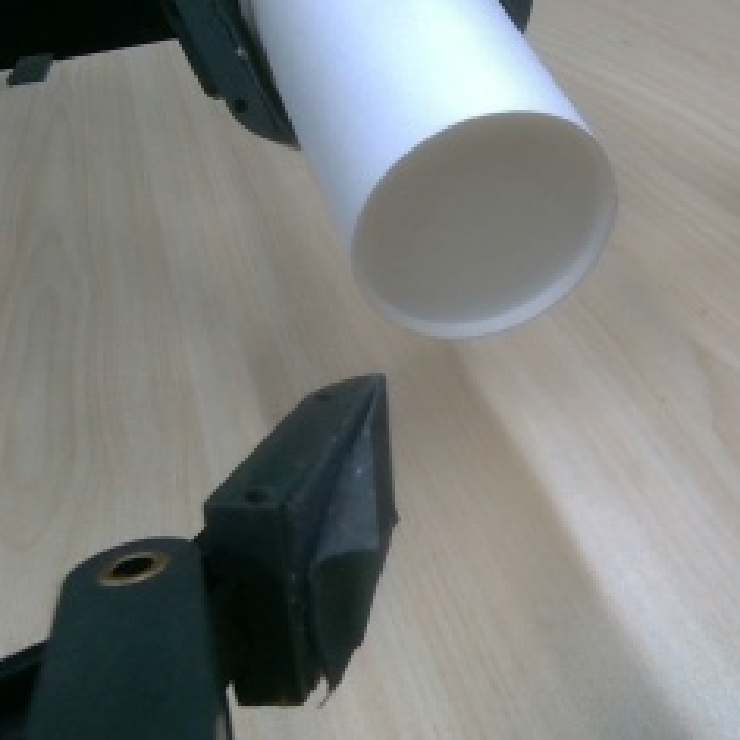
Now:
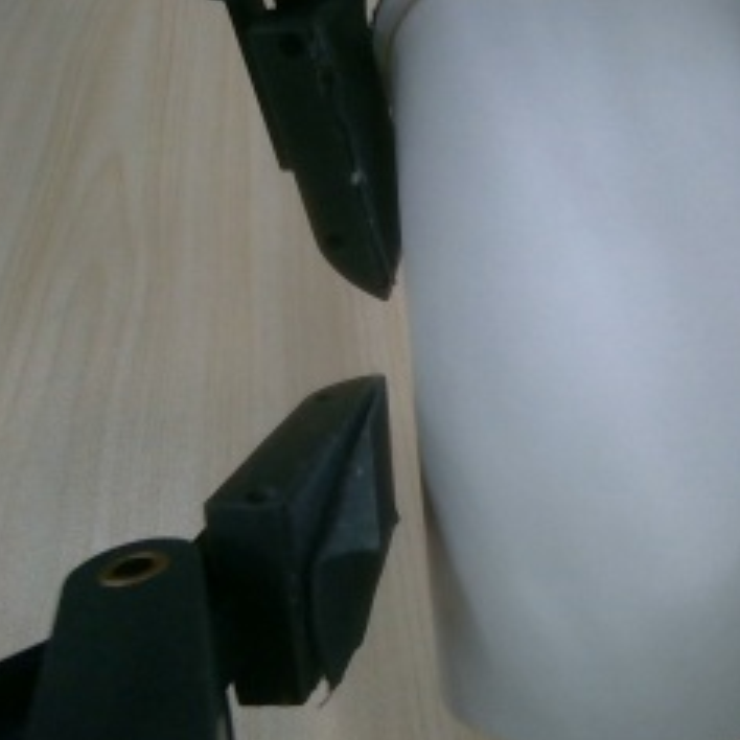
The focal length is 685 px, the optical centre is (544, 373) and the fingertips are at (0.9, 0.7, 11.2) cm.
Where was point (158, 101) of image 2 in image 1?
[79, 187]
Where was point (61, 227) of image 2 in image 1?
[17, 276]
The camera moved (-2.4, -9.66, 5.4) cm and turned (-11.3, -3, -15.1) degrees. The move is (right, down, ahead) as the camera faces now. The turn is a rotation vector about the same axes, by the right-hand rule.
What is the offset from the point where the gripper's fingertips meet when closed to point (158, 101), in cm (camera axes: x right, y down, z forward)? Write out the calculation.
Same point in image 1: (79, 187)
Lens distortion: small
Without the rotation = (79, 187) rotated by (11.3, 3, 15.1) degrees = (174, -80)
Shift in y = -80 - 101 = -181 px
Pixels from centre = -80 - 373 = -453 px
Depth = (focal length × move down - pixels from centre × move ahead) / shift = (685 × (-9.66) - (-453) × 5.4) / (-181) = (-6617.1 - (-2446.2)) / (-181) = -4170.9 / (-181) = 23.0 cm
Right of the camera ≈ -13.1 cm
Down from the camera ≈ -9.2 cm
Offset = (right, down, depth) - fingertips = (-13.1, -9.2, 23.0) - (0.9, 0.7, 11.2) = (-14.0, -9.9, 11.8) cm
Would the fingertips close on that exact spot? no
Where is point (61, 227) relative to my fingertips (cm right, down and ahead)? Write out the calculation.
Same point in image 1: (17, 276)
Lens distortion: small
Without the rotation = (17, 276) rotated by (11.3, 3, 15.1) degrees = (100, 3)
Shift in y = 3 - 227 = -224 px
Pixels from centre = 3 - 373 = -370 px
Depth = (focal length × move down - pixels from centre × move ahead) / shift = (685 × (-9.66) - (-370) × 5.4) / (-224) = (-6617.1 - (-1998)) / (-224) = -4619.1 / (-224) = 20.6 cm
Right of the camera ≈ -14.7 cm
Down from the camera ≈ -4.4 cm
Offset = (right, down, depth) - fingertips = (-14.7, -4.4, 20.6) - (0.9, 0.7, 11.2) = (-15.6, -5.1, 9.4) cm
Would the fingertips close on that exact spot? no
